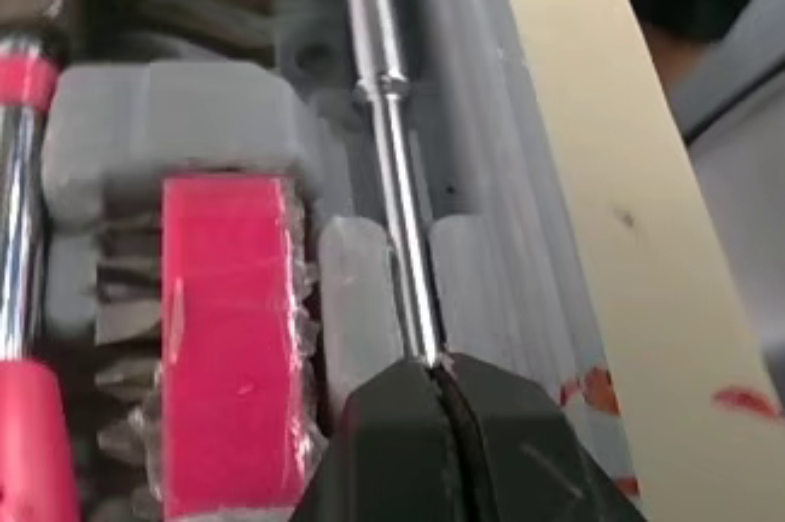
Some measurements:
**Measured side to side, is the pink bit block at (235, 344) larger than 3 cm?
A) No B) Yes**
A

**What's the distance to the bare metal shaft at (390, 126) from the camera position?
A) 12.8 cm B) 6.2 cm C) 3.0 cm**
A

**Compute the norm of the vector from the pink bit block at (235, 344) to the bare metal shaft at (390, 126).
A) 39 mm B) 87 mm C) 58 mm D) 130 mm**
A

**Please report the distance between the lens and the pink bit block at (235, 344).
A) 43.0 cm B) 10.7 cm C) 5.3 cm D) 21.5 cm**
B

